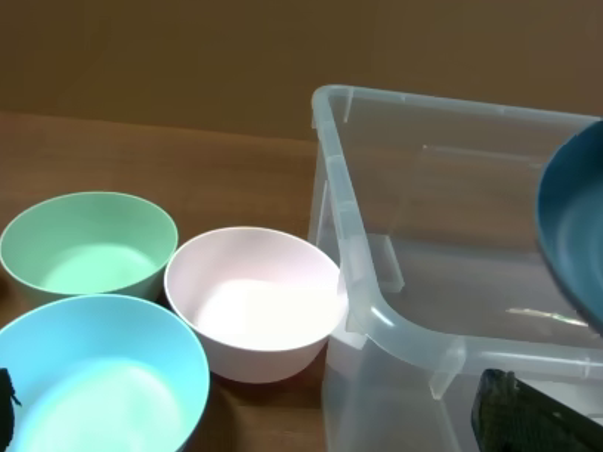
As viewed by the camera, the gripper fingers sit, relative to the light blue bowl at (102, 356), on the right.
Horizontal direction the container at (430, 161) must be moved in the image to align with the gripper: left.
The container at (430, 161) reaches the round pale green bowl at (89, 244) after moving, by the camera's directions, 282 mm to the left, 68 mm down and 6 mm forward.
The round pale green bowl at (89, 244) is the target; the vertical direction the light blue bowl at (102, 356) needs to travel in the image is up.
